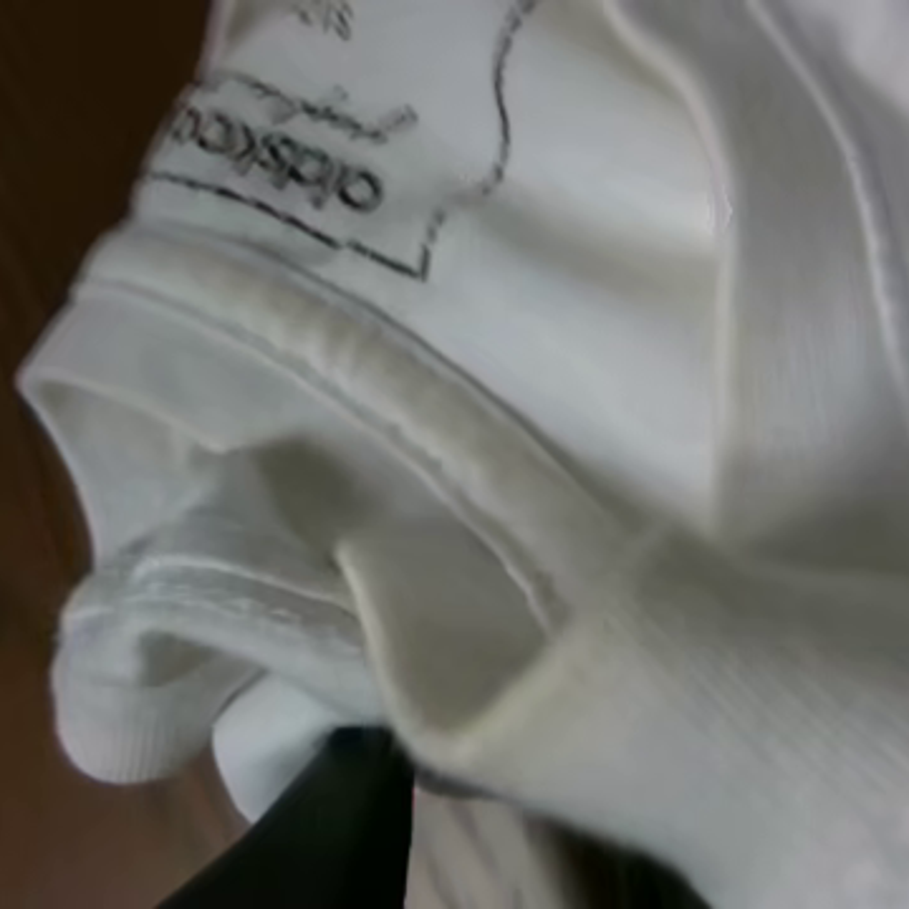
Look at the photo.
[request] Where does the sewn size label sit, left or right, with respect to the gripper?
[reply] Left.
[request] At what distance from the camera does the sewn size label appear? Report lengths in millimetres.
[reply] 97 mm.
